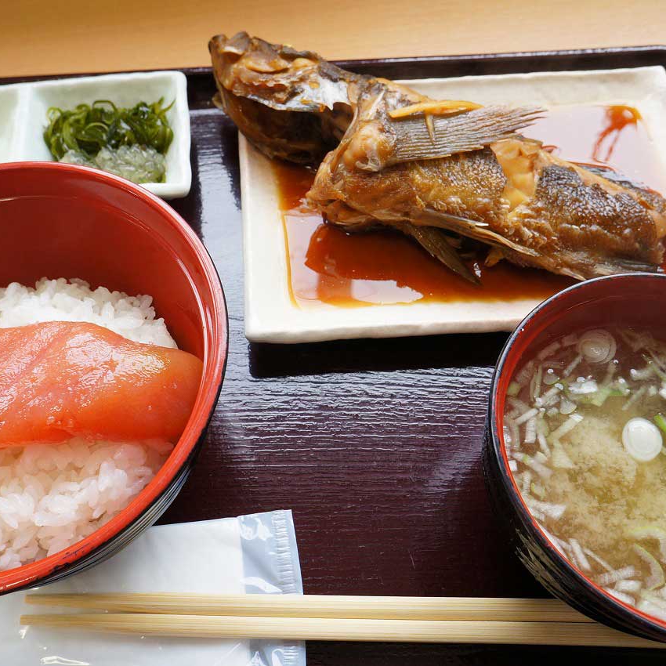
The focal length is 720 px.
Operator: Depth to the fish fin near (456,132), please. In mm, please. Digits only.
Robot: 260
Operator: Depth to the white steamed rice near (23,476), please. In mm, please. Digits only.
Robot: 202
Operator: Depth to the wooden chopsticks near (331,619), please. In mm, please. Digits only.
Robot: 201
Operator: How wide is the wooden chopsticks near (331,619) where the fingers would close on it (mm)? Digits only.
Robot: 11
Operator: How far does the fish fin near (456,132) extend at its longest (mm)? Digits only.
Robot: 55
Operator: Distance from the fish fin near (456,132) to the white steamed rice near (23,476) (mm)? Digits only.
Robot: 186
